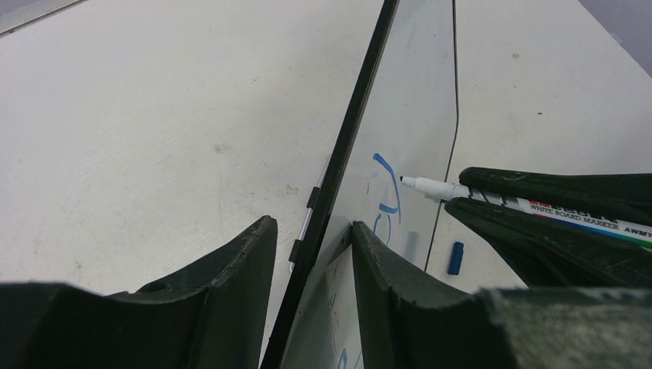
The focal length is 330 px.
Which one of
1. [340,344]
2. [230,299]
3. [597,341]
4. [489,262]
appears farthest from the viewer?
[489,262]

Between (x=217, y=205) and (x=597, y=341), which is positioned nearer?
(x=597, y=341)

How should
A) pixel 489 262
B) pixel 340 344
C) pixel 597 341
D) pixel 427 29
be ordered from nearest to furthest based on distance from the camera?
pixel 597 341, pixel 340 344, pixel 427 29, pixel 489 262

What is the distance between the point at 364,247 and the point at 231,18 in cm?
44.3

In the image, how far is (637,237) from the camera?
0.12 meters

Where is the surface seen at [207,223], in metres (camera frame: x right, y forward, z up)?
(-0.133, 0.378, -0.039)

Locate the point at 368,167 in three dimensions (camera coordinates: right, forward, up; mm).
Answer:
(21, 160, 10)

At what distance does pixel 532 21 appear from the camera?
52.8 cm

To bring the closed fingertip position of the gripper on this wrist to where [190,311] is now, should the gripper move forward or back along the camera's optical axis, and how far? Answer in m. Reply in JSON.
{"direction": "back", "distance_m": 0.092}

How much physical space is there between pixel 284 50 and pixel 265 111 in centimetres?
9.4

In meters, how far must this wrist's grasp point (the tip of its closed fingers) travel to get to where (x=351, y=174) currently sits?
0.03

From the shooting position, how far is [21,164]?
1.195ft

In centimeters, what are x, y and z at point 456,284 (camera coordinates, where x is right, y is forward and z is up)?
(16.1, 40.4, -11.7)

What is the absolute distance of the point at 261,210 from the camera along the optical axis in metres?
0.39

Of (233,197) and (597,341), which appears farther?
(233,197)

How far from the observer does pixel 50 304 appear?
3.3cm

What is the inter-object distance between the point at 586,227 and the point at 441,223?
0.976 ft

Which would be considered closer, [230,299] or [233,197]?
[230,299]

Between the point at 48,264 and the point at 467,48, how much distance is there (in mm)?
600

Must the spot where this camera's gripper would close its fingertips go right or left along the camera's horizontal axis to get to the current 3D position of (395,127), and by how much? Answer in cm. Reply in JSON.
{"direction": "right", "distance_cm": 4.6}

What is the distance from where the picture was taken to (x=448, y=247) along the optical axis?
16.30 inches

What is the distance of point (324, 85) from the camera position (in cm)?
44.4

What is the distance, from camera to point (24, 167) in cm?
36.4

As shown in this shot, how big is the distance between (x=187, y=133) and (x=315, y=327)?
13.09 inches

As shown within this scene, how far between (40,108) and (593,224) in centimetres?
51.4

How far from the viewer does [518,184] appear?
0.463 ft

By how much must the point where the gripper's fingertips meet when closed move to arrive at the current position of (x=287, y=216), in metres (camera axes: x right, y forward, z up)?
(-0.038, 0.244, -0.016)
